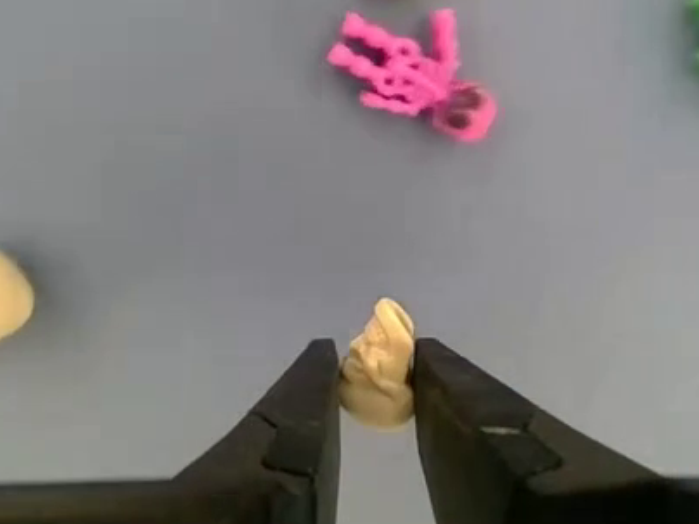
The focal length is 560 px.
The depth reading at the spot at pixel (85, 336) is 12.7cm.
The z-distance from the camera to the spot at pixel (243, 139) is 11.9cm.
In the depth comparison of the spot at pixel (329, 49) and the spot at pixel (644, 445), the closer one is the spot at pixel (329, 49).
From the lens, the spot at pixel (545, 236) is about 13.4cm away.
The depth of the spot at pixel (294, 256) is 12.8cm.
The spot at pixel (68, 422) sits 13.3cm from the camera.
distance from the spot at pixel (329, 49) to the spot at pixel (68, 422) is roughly 10.6cm
